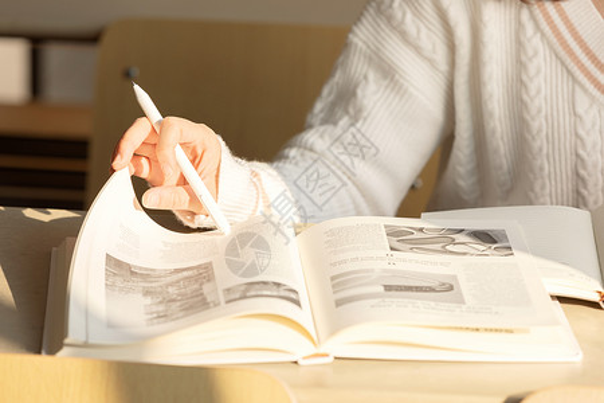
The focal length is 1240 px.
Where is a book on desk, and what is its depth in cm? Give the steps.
Position in the image: (301, 292)
Edge pixels: (51, 284), (555, 300)
Span in pixels = √((555 − 51)² + (300 − 284)²) = 504 px
Actual span ≈ 39.8 cm
Depth = focal length × actual span ÷ span in pixels = 1240 × 39.8 ÷ 504 = 97.9 cm
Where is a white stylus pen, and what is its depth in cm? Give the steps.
Position in the image: (184, 164)
Edge pixels: (133, 82), (228, 233)
Span in pixels = √((228 − 133)² + (233 − 82)²) = 178 px
Actual span ≈ 15.9 cm
Depth = focal length × actual span ÷ span in pixels = 1240 × 15.9 ÷ 178 = 110.8 cm
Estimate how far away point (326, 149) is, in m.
1.449
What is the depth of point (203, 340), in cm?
93.1
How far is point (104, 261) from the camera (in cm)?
99.7
